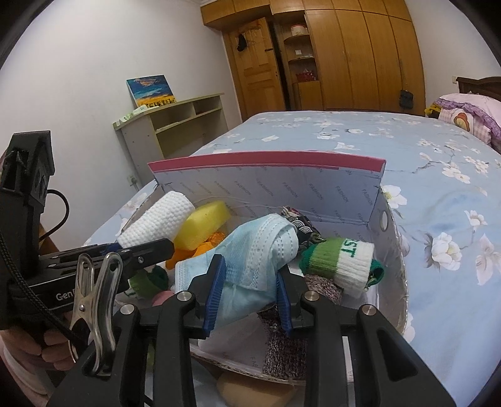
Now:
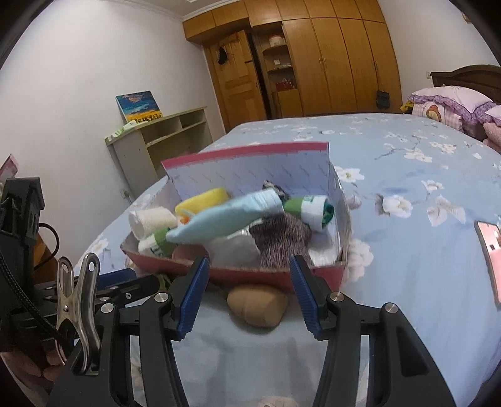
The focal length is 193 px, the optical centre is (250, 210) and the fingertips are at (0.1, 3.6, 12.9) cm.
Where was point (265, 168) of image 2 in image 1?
[287, 184]
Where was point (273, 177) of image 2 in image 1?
[296, 198]
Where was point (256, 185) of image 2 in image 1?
[272, 205]
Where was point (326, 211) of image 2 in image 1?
[372, 275]
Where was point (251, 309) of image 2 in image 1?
out of view
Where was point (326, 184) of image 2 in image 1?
[369, 214]
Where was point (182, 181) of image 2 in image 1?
[174, 188]
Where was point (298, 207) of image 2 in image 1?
[333, 263]
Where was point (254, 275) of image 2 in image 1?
[257, 380]
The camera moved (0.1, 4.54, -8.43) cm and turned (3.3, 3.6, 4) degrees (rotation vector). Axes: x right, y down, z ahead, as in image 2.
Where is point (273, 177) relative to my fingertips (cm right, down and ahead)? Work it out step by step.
Same point in image 1: (296, 198)
Lens distortion: small
Without the rotation = (296, 198) rotated by (-3.3, -3.6, -4) degrees = (283, 206)
Parallax in y = 206 - 177 = 29 px
Pixels from centre = 206 - 210 = -4 px
Depth = (focal length * move down - pixels from centre * move ahead) / parallax = (193 * 4.54 - (-4) * (-8.43)) / 29 = (876.22 - 33.72) / 29 = 842.5 / 29 = 29.1 cm
Right of the camera = (x - centre x) * depth / focal length = (273 - 250) * 29.1 / 193 = 3.5 cm
Down from the camera = (y - centre y) * depth / focal length = (177 - 210) * 29.1 / 193 = -5.0 cm
From the fingertips = (right, down, depth) - fingertips = (3.5, -5.0, 29.1) - (0.1, 3.6, 12.9) = (3.4, -8.6, 16.2) cm
Would the fingertips close on that exact spot? no
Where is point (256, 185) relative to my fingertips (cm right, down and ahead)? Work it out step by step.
Same point in image 1: (272, 205)
Lens distortion: small
Without the rotation = (272, 205) rotated by (-3.3, -3.6, -4) degrees = (260, 215)
Parallax in y = 215 - 185 = 30 px
Pixels from centre = 215 - 210 = 5 px
Depth = (focal length * move down - pixels from centre * move ahead) / parallax = (193 * 4.54 - 5 * (-8.43)) / 30 = (876.22 - (-42.15)) / 30 = 918.37 / 30 = 30.6 cm
Right of the camera = (x - centre x) * depth / focal length = (256 - 250) * 30.6 / 193 = 1.0 cm
Down from the camera = (y - centre y) * depth / focal length = (185 - 210) * 30.6 / 193 = -4.0 cm
From the fingertips = (right, down, depth) - fingertips = (1.0, -4.0, 30.6) - (0.1, 3.6, 12.9) = (0.9, -7.6, 17.7) cm
Would the fingertips close on that exact spot? no
